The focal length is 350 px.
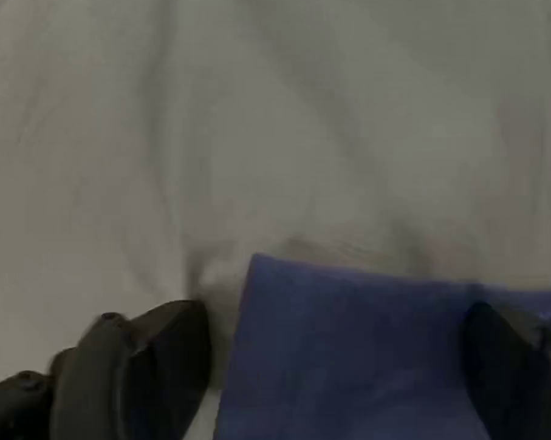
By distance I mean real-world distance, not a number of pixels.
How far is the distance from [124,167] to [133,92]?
33 mm

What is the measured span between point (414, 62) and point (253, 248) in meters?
0.095

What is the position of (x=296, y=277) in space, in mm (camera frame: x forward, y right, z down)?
(115, 7, 19)

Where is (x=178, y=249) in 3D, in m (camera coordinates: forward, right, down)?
(0.111, -0.031, 0.010)

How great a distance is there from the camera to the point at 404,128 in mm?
113

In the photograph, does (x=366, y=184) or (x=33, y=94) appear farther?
(x=33, y=94)

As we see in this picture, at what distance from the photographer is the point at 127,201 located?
0.117 meters

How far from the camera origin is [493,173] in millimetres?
106

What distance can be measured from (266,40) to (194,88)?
36mm

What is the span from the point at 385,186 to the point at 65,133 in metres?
0.129

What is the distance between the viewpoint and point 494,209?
0.103m

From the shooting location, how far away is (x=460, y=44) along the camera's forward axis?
0.120 meters

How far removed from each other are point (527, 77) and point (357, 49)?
0.078 metres

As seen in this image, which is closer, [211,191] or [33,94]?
[211,191]

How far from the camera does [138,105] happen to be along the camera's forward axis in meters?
0.126

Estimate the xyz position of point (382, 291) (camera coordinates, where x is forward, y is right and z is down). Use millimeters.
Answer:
(111, 35, 24)

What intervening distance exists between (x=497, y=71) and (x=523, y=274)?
0.086 meters

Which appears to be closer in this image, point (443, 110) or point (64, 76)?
point (443, 110)

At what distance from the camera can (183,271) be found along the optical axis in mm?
109

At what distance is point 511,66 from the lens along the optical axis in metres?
0.115

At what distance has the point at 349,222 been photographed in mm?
108
